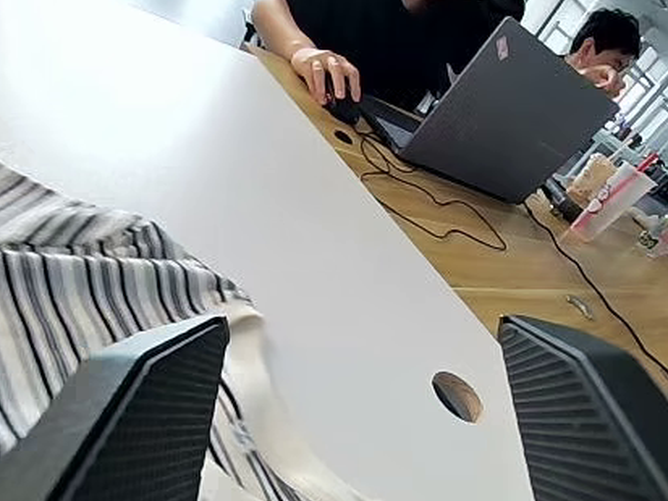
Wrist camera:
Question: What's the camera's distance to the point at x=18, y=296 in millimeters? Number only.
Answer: 240

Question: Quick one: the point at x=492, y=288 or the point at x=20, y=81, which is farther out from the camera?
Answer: point at x=492, y=288

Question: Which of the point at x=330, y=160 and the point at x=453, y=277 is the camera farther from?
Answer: point at x=330, y=160

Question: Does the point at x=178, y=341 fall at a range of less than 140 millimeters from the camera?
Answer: yes

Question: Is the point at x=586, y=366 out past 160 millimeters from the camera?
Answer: no

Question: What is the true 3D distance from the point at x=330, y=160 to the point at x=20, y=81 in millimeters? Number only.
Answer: 302

